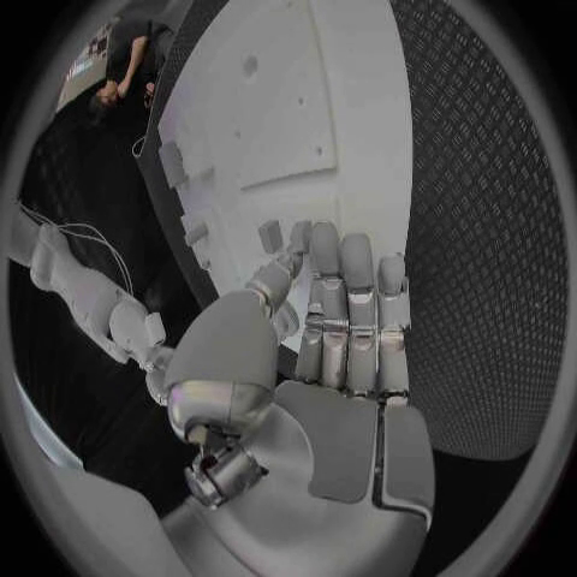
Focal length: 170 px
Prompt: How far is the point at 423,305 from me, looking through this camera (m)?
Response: about 0.111 meters

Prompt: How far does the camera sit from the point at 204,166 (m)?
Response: about 0.158 meters

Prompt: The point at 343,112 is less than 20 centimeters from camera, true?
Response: yes

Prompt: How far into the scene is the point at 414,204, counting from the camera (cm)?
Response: about 8.5 centimeters

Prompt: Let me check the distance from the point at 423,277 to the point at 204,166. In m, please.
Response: about 0.239 meters

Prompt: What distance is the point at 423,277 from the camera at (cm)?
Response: about 10.1 centimeters

